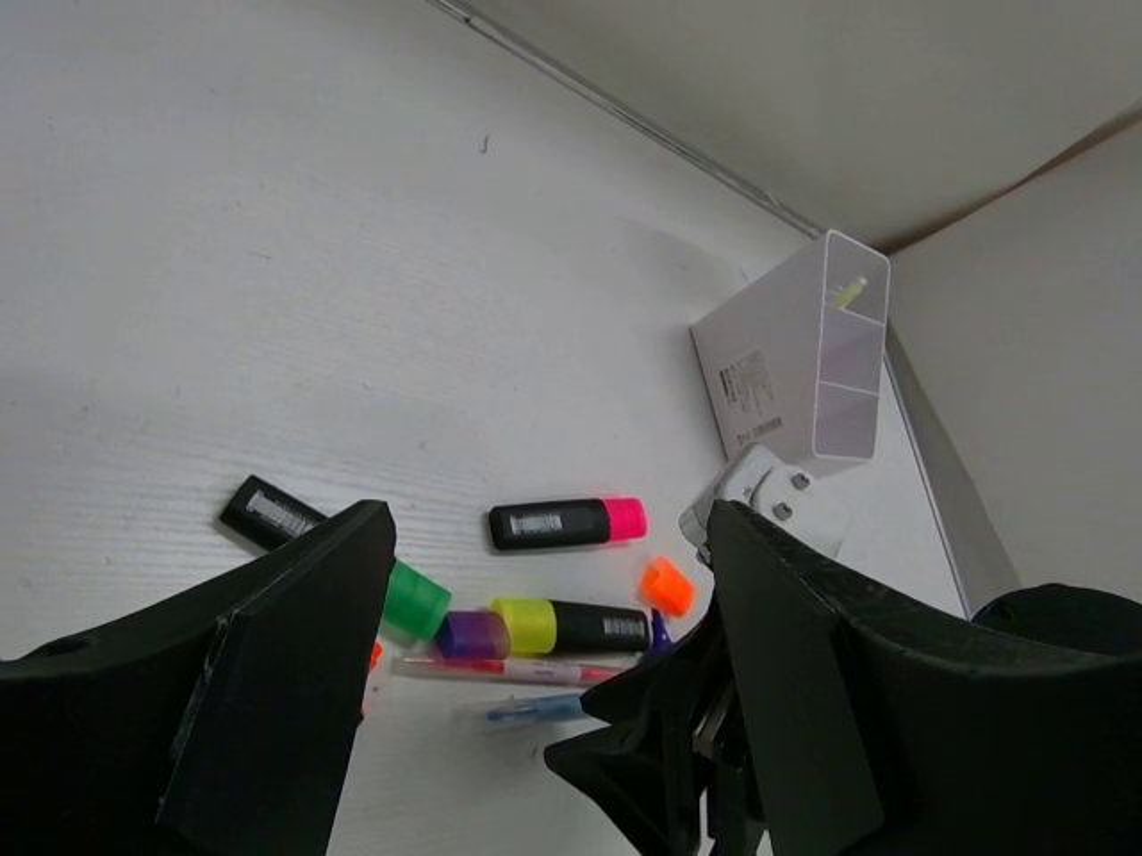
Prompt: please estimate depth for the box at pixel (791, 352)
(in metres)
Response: approx. 0.49 metres

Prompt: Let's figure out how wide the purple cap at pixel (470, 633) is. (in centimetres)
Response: approx. 2 centimetres

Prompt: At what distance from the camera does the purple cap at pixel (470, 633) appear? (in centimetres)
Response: approx. 32 centimetres

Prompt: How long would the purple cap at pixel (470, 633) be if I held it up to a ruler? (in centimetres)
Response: approx. 3 centimetres

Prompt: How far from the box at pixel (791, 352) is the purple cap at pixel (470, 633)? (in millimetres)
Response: approx. 305 millimetres

